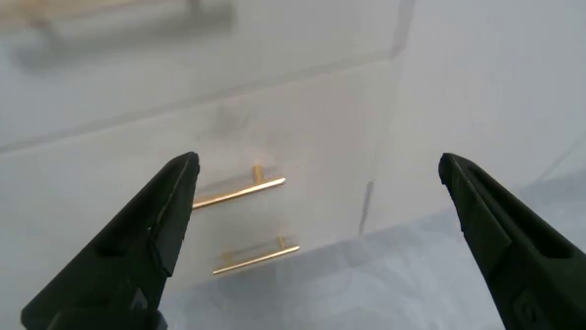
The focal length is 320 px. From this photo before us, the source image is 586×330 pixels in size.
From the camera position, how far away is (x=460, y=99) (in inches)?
16.71

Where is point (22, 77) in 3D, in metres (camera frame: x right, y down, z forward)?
(-0.209, -0.067, 0.248)

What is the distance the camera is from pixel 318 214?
57.1cm

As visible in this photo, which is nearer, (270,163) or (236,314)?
(270,163)

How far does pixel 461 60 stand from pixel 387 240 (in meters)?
0.508

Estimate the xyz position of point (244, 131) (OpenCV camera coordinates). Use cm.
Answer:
(-5.5, -3.8, 36.2)

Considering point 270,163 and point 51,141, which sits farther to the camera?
point 270,163

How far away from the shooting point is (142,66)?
10.65 inches

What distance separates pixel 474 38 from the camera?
352 mm

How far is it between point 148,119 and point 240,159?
0.117 m

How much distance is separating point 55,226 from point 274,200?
283 millimetres

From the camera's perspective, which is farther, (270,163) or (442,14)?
(270,163)

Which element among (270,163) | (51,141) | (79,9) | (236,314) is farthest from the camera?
(236,314)

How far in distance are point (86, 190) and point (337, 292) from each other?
562 mm

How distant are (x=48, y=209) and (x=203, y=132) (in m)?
0.206

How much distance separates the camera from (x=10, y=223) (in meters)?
0.368

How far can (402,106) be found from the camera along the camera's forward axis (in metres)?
0.404

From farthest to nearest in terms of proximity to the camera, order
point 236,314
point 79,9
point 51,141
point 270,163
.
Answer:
point 236,314, point 270,163, point 51,141, point 79,9

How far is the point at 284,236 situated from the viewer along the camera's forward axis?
604 mm

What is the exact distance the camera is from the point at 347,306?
2.332 feet

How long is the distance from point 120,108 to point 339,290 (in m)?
0.614

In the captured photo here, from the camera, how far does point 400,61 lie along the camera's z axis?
34.7cm

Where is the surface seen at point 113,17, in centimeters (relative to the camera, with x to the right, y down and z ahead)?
(-13.2, -10.9, 23.6)
